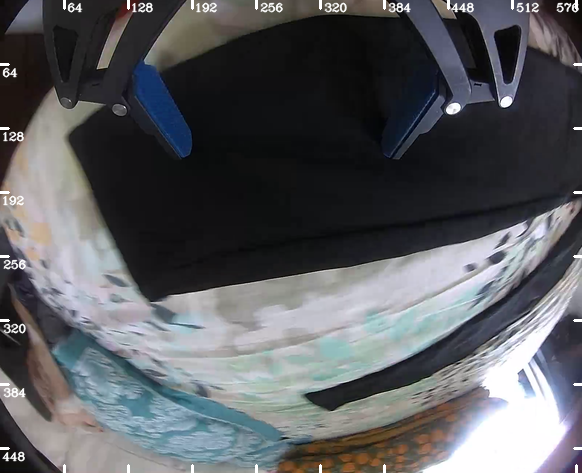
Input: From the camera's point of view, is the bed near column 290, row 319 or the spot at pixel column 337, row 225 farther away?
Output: the bed near column 290, row 319
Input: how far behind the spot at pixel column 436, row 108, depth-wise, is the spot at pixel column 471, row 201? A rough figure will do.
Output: 6 cm
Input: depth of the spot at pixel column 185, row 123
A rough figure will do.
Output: 9 cm
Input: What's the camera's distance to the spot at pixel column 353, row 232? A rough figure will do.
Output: 13 cm
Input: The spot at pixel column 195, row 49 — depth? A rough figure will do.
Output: 8 cm
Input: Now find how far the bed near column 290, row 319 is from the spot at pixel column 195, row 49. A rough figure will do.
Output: 20 cm
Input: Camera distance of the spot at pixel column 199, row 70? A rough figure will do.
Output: 8 cm
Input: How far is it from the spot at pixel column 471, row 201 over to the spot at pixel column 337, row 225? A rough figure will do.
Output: 11 cm
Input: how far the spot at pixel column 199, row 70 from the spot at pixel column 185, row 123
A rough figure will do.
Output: 3 cm
